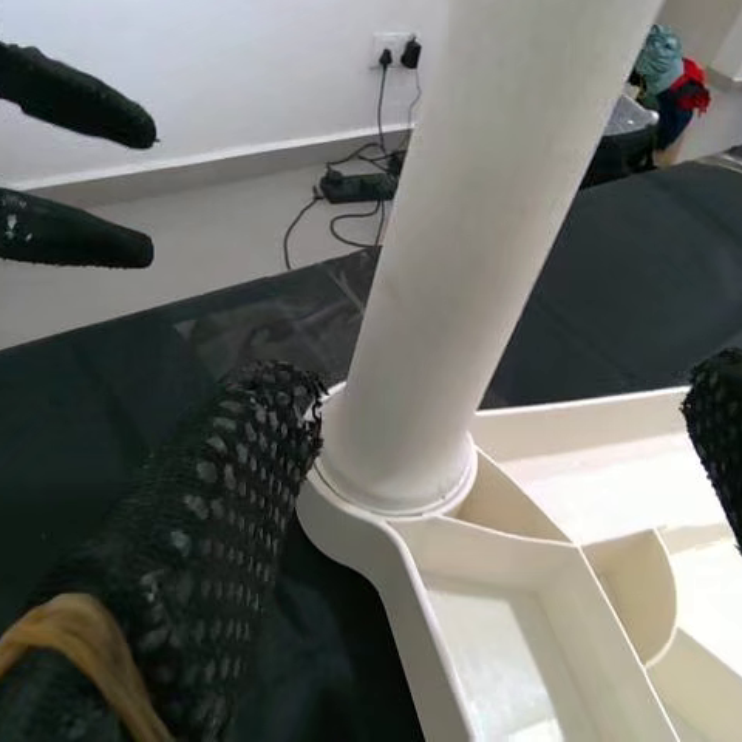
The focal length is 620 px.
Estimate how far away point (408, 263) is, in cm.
13.8
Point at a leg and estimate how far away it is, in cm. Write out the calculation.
Location: (496, 201)
Edge pixels: (395, 206), (541, 265)
Size in the image = √((541 - 395)² + (265 - 206)²) = 157 px
Physical size ≈ 3.5 cm
Distance from the camera = focal length · physical size / size in the image = 620 · 3.5 / 157 = 13.8 cm
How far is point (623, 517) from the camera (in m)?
0.224
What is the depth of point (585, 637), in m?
0.179
